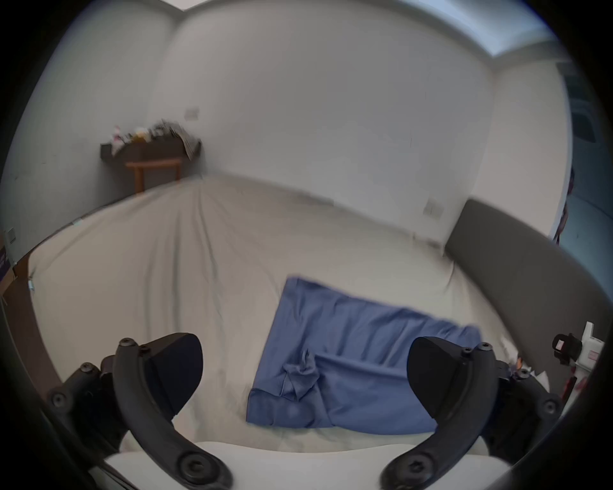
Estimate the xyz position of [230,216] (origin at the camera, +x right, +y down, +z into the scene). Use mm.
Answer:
(-314, -123, 701)

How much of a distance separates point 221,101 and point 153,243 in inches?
54.75

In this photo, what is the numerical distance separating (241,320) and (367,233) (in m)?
0.831

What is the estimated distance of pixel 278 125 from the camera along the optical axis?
1.142 meters

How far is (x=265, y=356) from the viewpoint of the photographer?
0.910ft

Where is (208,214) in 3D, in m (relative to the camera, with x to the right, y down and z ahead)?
(-0.398, -0.128, 0.660)

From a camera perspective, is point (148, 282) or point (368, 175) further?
point (368, 175)

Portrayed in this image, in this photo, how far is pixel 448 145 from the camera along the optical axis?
37.34 inches

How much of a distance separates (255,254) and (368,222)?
89.7cm

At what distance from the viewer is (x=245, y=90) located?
1030 millimetres

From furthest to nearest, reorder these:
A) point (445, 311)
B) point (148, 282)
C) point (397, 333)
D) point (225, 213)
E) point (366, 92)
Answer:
point (366, 92), point (225, 213), point (445, 311), point (397, 333), point (148, 282)

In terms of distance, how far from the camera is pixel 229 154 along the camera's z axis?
129.3 cm

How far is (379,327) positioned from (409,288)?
0.296m

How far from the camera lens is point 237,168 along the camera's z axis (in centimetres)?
134.0

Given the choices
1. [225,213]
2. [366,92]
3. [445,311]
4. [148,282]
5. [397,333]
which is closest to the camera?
[148,282]

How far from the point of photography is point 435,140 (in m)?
0.966

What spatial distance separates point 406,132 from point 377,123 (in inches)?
8.53

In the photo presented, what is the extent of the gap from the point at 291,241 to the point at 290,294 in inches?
10.86

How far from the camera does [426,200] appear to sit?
1.178 metres

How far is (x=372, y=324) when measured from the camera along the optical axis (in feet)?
1.295

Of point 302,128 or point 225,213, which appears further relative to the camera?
point 302,128

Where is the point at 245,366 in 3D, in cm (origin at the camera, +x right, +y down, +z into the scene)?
(-10.2, 20.2, 25.0)

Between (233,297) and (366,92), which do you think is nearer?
(233,297)
